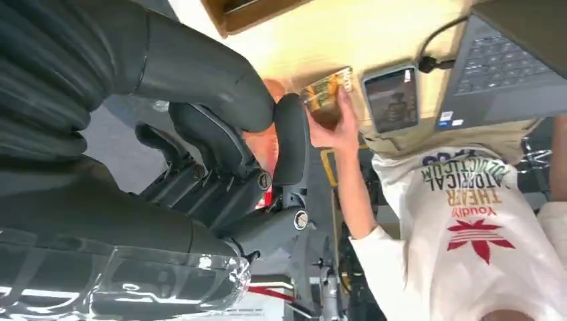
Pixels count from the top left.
Tell me the distance from the viewpoint to the point at x=512, y=223. No need to be exact.
around 69 cm

How far back from the lens is the point at x=308, y=13? No need to be exact.
around 35 cm

the depth at the point at x=536, y=220? No need to be exact.
around 69 cm

The point at x=507, y=300 is further than the point at x=390, y=24 by how much? No need to be exact.
around 23 cm

